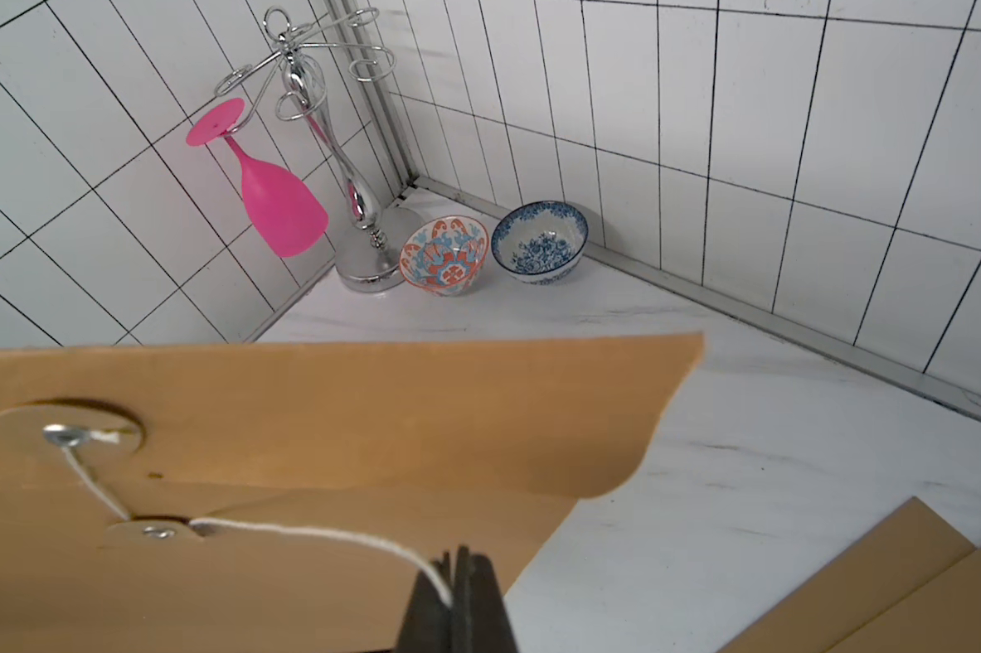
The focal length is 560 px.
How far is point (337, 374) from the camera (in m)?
0.100
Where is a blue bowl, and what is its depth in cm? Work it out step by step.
Pixel: (537, 241)
Edges: (492, 242), (585, 242)
Span in the image = 585 - 492 = 93 px
Actual span ≈ 11.9 cm
Distance from the camera = focal length · actual span / span in the image = 560 · 11.9 / 93 = 71.7 cm
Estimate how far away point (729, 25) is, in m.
0.431
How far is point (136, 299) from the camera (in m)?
0.733
